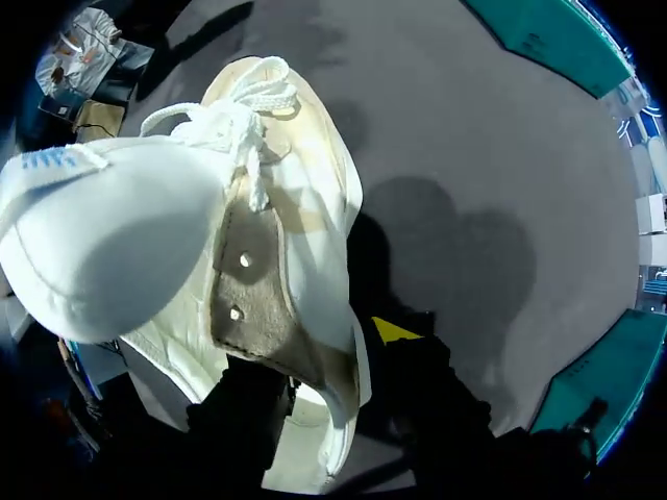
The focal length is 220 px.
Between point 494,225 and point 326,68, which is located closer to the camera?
point 494,225

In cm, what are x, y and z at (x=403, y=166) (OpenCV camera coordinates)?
(4.8, -5.4, 15.1)

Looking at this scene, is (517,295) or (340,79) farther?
(340,79)

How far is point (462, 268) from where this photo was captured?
0.472 feet

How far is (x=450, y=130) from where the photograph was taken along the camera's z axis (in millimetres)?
147

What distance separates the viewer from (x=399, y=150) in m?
0.152

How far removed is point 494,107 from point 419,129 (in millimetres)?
93

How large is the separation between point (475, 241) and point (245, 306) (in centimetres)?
15.6

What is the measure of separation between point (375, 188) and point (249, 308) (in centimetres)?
12.0

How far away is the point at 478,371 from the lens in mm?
137

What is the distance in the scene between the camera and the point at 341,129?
158mm

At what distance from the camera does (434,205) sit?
0.485 feet

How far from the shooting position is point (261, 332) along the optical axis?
0.064 m

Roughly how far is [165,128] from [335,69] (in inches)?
8.38

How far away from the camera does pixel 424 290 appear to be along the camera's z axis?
14.7 centimetres

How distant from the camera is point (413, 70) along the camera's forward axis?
0.152 meters

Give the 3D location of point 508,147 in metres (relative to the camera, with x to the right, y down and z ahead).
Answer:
(0.151, -0.082, 0.140)

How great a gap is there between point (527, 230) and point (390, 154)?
0.136 m

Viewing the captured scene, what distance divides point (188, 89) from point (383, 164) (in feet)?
0.869

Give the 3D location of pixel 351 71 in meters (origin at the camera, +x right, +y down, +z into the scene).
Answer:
(0.013, -0.154, 0.159)
